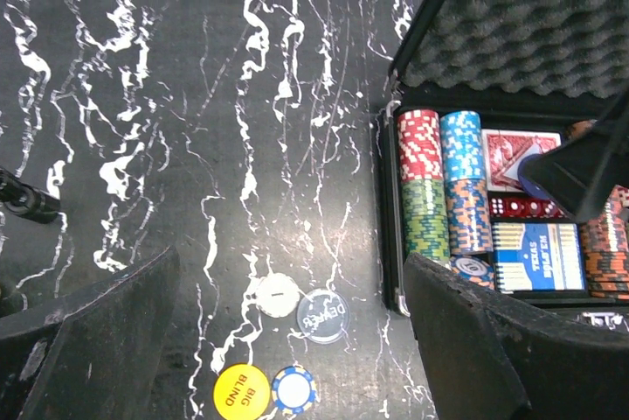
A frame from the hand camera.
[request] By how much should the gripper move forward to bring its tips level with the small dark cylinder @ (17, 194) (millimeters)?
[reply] About 116 mm, forward only.
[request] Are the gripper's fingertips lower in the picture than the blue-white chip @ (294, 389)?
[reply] No.
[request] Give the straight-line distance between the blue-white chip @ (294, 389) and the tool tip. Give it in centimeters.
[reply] Close to 23.5 cm.
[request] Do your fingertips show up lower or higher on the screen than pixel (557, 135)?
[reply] The fingertips are lower in the 2D image.
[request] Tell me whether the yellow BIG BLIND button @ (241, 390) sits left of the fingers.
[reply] yes
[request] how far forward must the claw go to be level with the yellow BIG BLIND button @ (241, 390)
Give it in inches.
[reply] 0.4 in from the fingertips.
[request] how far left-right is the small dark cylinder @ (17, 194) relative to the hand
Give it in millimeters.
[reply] Probably 215 mm to the left.
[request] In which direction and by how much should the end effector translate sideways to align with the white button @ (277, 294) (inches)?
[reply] 0.5 in to the left, roughly.
